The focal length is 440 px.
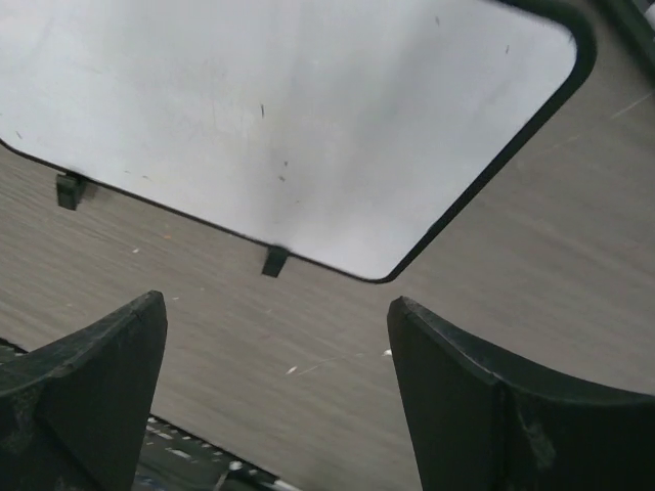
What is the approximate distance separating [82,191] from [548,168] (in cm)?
34.5

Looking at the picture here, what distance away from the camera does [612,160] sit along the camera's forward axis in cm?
33.0

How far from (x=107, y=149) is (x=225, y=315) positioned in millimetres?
154

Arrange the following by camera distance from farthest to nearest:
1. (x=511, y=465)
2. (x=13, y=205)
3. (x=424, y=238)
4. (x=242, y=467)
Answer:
(x=242, y=467) > (x=13, y=205) > (x=424, y=238) > (x=511, y=465)

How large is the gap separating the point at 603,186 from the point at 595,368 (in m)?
0.142

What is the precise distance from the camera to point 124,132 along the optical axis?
0.860ft

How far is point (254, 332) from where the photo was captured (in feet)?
1.167

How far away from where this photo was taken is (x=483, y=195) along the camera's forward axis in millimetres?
335

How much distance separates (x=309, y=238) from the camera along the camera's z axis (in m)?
0.300

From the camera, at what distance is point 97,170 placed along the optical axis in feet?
0.972

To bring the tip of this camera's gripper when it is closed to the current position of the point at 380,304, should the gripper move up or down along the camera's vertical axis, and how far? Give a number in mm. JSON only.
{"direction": "down", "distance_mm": 26}

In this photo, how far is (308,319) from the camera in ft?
1.160

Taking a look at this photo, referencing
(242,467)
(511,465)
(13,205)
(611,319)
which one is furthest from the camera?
(242,467)

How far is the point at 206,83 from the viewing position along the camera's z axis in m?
0.216

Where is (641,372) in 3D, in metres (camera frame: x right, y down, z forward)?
(0.242, 0.099, 0.364)

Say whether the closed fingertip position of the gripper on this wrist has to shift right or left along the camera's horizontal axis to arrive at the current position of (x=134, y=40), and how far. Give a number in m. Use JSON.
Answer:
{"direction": "left", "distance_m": 0.077}

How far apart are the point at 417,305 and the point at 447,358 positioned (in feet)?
0.125

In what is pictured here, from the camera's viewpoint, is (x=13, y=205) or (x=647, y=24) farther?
(x=13, y=205)

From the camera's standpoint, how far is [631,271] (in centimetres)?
34.7

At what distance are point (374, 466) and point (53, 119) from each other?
36.2 centimetres

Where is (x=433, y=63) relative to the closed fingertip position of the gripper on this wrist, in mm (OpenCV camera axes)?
(57, -88, 22)

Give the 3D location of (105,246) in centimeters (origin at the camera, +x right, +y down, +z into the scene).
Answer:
(-17.8, 0.0, 33.9)

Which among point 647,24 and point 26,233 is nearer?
point 647,24

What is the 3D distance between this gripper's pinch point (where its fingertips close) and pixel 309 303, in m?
0.204

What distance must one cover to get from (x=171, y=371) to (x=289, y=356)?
10.2cm

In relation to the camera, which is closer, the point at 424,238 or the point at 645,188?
the point at 424,238

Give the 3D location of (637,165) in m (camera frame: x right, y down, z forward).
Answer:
(0.216, -0.056, 0.331)
